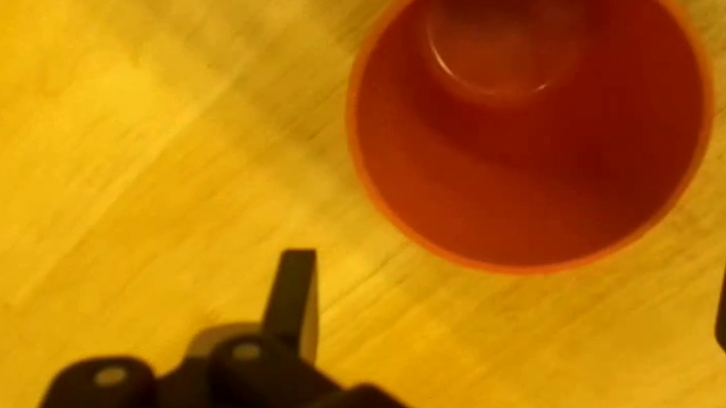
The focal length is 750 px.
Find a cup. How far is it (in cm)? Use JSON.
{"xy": [532, 86], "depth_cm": 24.0}
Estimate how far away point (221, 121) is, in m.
0.262
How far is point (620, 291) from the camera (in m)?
0.279
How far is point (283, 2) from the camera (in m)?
0.239
